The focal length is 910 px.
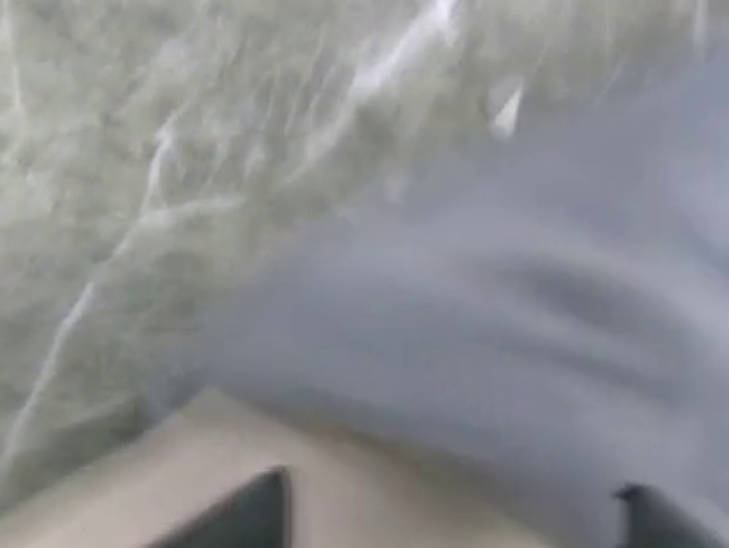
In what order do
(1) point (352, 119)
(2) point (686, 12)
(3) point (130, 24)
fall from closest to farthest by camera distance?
1. (3) point (130, 24)
2. (1) point (352, 119)
3. (2) point (686, 12)

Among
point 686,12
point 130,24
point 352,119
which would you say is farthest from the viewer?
point 686,12

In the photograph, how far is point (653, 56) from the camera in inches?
13.21

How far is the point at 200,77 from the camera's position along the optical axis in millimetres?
264

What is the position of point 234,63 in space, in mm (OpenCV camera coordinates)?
(-35, -57, 268)

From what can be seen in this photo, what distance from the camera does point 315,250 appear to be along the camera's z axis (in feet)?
0.922

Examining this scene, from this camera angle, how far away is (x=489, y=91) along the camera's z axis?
30.5cm

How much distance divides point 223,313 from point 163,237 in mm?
27

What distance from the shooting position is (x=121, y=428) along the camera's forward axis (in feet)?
0.848

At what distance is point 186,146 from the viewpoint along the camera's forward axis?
0.863ft

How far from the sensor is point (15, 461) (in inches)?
9.73

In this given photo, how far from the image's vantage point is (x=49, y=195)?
0.249 m

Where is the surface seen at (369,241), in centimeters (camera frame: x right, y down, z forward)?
(0.2, -0.9, 27.7)

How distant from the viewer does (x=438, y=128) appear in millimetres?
298

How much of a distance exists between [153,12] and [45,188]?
5.5 cm

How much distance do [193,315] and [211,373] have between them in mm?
17

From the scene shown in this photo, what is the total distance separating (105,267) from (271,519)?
0.136 meters

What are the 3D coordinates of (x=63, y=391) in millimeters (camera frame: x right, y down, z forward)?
(-79, 32, 252)

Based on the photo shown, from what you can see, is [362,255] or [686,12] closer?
[362,255]

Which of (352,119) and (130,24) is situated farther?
(352,119)

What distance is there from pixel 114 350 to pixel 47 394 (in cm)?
2.0

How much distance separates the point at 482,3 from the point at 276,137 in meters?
0.084

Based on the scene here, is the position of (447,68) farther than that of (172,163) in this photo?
Yes
